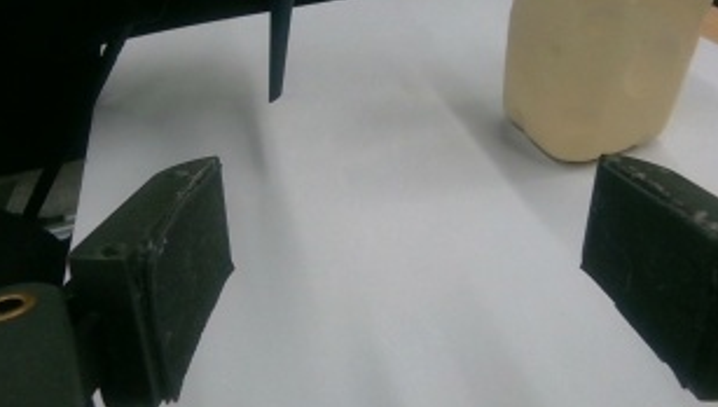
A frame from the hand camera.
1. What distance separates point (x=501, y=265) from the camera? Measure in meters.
0.255 meters
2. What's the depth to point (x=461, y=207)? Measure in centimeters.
29.0 centimeters
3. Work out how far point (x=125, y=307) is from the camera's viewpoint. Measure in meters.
0.070 meters
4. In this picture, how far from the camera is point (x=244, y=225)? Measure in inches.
11.6 inches
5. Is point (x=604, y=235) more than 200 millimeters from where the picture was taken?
no
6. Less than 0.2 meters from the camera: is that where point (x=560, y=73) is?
no
